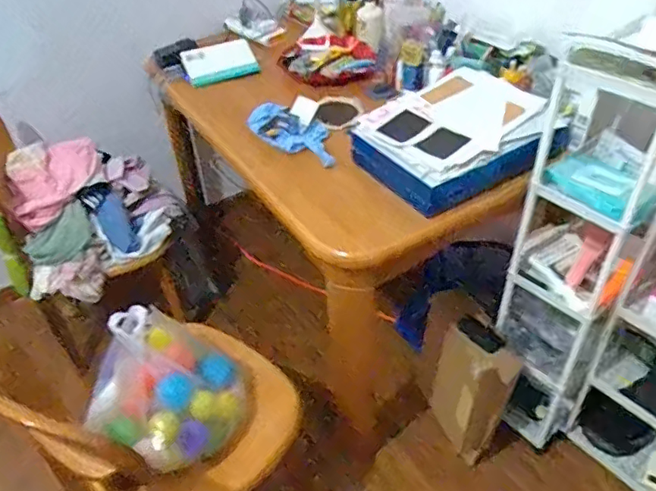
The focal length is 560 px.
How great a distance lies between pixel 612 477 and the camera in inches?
56.54

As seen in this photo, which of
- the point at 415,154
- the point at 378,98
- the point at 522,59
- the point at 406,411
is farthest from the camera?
the point at 406,411

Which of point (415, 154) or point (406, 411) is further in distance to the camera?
point (406, 411)

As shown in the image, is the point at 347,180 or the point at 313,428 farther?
the point at 313,428

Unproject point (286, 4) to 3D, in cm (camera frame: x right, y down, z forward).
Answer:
(-13.4, -77.4, 177.8)

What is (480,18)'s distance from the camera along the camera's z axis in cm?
135.4

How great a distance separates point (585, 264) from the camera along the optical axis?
1201 mm

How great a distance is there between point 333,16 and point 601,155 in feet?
2.880

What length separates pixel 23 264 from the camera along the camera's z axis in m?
1.550

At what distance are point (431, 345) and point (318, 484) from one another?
1.554 ft

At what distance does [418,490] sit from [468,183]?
869 millimetres

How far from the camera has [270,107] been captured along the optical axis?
4.186ft

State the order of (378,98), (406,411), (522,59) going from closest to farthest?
(522,59) → (378,98) → (406,411)

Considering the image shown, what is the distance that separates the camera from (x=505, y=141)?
1087 mm

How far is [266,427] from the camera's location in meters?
1.131

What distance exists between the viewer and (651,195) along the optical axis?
1.011 meters

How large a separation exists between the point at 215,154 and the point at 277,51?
0.417 metres

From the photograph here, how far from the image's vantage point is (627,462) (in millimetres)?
1439

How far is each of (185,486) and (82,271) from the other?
67.7cm

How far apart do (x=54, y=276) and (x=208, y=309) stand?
52.7 centimetres

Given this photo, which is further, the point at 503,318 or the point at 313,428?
the point at 313,428

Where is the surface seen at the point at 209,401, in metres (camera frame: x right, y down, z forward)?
(-0.225, 0.296, 1.072)

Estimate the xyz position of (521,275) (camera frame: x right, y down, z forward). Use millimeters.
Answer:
(407, 62, 1216)
